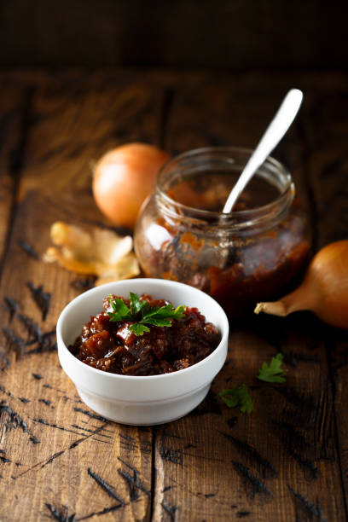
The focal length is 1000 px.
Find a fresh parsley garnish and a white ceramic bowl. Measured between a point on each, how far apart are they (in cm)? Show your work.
Fresh parsley garnish: pixel (143, 313), depth ≈ 55.1 cm
White ceramic bowl: pixel (141, 388), depth ≈ 52.4 cm
Offset across the image ≈ 3.8 cm
Depth offset = 55.1 - 52.4 = 2.7 cm
Distance = √(offset across the image² + depth offset²) = √(3.8² + 2.7²) = 4.7 cm
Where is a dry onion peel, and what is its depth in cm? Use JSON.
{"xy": [92, 252], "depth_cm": 68.8}
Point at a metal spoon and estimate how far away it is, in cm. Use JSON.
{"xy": [267, 143], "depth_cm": 61.9}
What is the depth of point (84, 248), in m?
0.688
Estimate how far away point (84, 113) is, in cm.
86.5
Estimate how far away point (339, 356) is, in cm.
60.3
